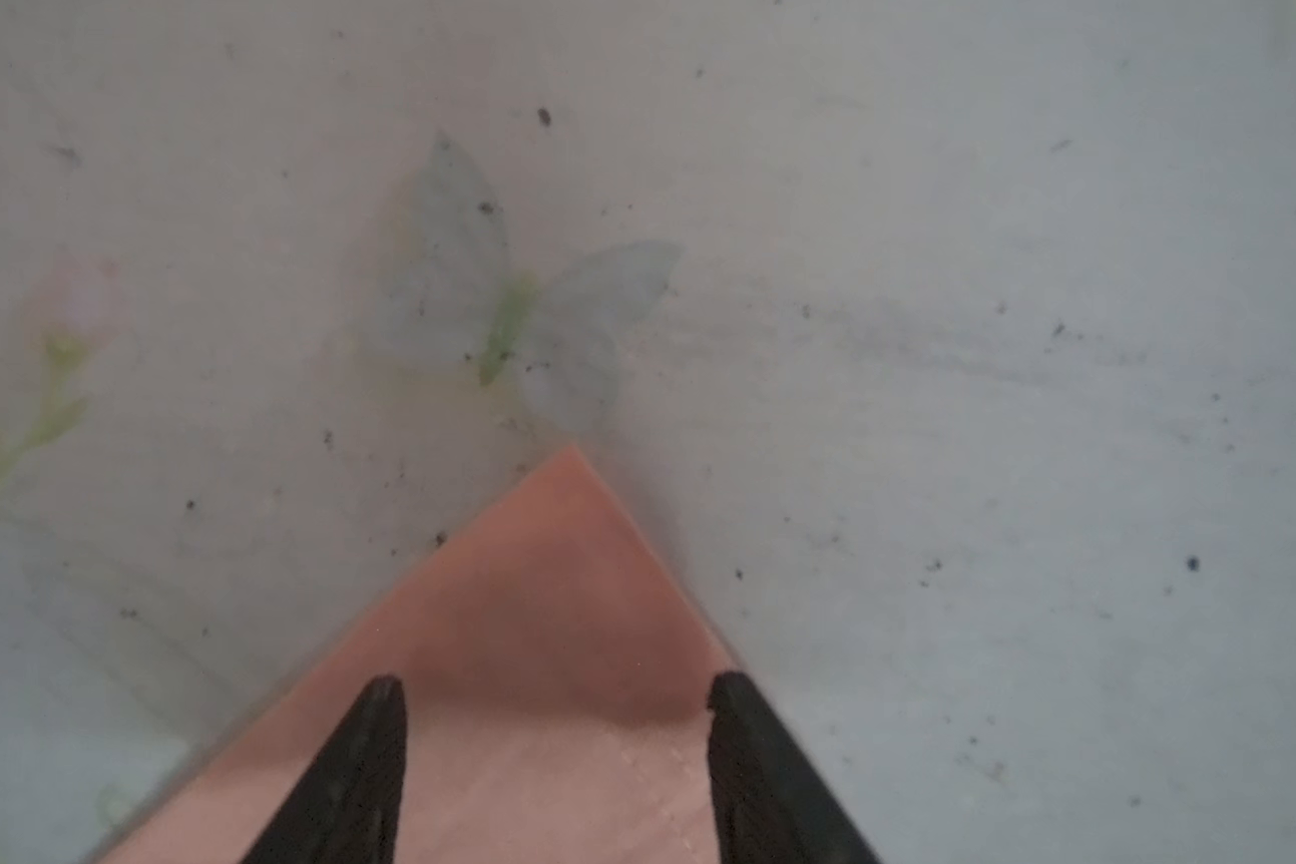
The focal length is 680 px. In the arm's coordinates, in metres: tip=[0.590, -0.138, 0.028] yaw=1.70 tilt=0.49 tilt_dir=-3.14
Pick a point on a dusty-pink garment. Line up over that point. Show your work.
Dusty-pink garment: pixel (548, 646)
Where the gripper would land: (551, 693)
Offset right in the image: about 0.000 m
Offset up in the image: about 0.007 m
Image right, in the arm's axes = (cos(yaw), sin(yaw)) = (cos(1.70), sin(1.70)) = (-0.129, 0.992)
Image up, in the arm's axes = (-sin(yaw), cos(yaw)) = (-0.992, -0.129)
Move = offset right * image right + offset up * image up = 0.000 * (-0.129, 0.992) + 0.007 * (-0.992, -0.129) = (-0.007, -0.001) m
Goal = tip + move = (0.590, -0.138) + (-0.007, -0.001) = (0.583, -0.139) m
Distance to move = sqrt((-0.007)^2 + (-0.001)^2) = 0.007 m
Lined up to begin with (within 0.02 m)? 0.007 < 0.02, so yes
